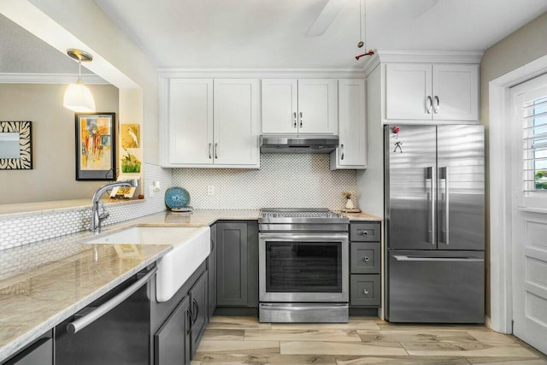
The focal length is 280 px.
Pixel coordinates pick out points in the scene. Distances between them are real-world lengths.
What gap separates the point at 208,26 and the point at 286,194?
181 cm

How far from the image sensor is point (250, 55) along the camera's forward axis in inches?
103

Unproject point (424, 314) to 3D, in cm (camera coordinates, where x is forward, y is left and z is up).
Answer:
(244, -130, -113)

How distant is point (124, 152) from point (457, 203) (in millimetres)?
2914

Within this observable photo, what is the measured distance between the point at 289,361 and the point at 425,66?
2.70 m

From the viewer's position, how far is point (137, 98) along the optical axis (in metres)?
2.49

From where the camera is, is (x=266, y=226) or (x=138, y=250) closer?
(x=138, y=250)

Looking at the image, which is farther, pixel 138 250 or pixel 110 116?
pixel 110 116

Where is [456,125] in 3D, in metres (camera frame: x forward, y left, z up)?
(2.46, -1.59, 0.50)

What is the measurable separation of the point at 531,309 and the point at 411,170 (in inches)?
54.3

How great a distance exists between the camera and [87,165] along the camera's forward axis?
9.59 feet

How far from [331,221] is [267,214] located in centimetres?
61

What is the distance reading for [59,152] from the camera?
295 centimetres

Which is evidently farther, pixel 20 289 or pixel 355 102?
pixel 355 102

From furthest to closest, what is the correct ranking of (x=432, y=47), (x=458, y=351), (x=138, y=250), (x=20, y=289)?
(x=432, y=47)
(x=458, y=351)
(x=138, y=250)
(x=20, y=289)

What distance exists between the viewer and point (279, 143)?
271 centimetres

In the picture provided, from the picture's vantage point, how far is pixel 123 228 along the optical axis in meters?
1.88

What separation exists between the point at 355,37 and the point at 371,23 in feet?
0.66

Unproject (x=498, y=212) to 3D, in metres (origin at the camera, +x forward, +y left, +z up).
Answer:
(2.37, -1.88, -0.25)

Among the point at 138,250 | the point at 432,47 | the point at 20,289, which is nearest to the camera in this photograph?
the point at 20,289

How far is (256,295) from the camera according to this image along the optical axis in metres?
2.59

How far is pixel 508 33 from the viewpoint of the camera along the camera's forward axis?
2232 millimetres

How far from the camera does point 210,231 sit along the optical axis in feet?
7.61
